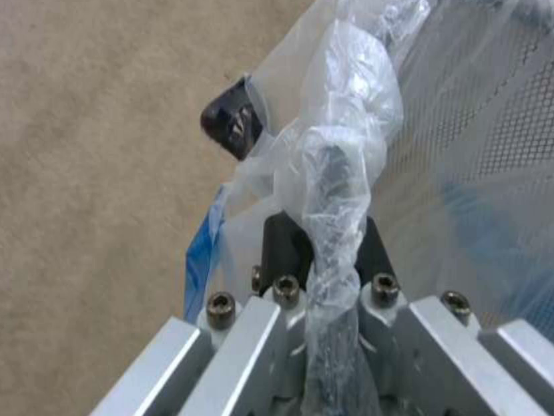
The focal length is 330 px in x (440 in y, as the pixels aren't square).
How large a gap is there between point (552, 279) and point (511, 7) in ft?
0.43

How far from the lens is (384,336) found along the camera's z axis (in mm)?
93

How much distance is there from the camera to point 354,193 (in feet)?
0.35

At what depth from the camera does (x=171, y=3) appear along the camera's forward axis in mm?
622

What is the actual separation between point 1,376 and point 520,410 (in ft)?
1.50

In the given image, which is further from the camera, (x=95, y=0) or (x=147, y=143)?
(x=95, y=0)

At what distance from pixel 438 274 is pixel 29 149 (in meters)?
0.52

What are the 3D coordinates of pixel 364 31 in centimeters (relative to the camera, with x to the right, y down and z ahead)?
(3.2, -4.8, 11.8)

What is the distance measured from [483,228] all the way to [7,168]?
546mm

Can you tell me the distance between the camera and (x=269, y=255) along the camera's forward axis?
112mm

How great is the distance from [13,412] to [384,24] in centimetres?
43.5

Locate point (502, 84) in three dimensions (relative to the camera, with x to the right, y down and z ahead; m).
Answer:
(0.125, -0.051, 0.178)

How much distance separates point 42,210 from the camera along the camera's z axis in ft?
1.41

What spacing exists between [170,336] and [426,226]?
20.2 centimetres

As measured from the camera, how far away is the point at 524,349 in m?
0.07

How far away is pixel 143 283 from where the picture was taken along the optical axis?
41.8 centimetres

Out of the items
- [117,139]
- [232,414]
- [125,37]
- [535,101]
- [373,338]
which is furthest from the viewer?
[125,37]

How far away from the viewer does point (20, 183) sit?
0.44 metres

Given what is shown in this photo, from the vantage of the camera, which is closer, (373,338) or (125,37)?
(373,338)

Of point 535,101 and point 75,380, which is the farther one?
point 75,380

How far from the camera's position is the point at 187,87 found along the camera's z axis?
0.55 metres

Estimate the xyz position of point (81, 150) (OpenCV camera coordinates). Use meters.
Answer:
(-0.276, -0.061, 0.472)

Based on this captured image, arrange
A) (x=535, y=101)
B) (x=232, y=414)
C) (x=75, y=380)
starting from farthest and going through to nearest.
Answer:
1. (x=75, y=380)
2. (x=535, y=101)
3. (x=232, y=414)
